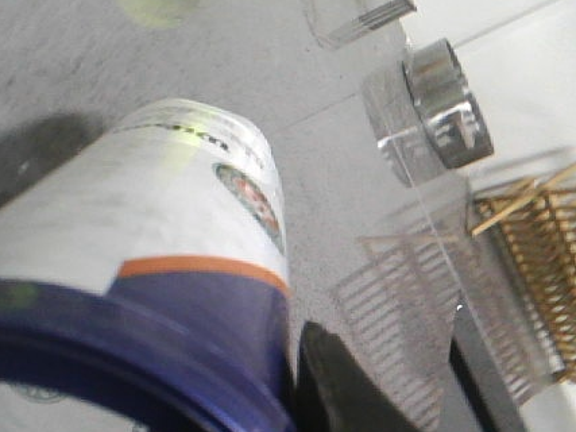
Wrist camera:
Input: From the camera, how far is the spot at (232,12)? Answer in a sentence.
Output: The z-distance from the camera to the spot at (232,12) is 52.0 centimetres.
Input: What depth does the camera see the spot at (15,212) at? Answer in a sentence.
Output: From the viewpoint of this photo, the spot at (15,212) is 10.7 centimetres away.
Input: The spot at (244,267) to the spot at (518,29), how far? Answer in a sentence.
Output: In the real scene, the spot at (244,267) and the spot at (518,29) are separated by 132.9 centimetres, point to point.
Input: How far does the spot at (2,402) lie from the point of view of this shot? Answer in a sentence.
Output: Looking through the camera, the spot at (2,402) is about 16.2 centimetres away.
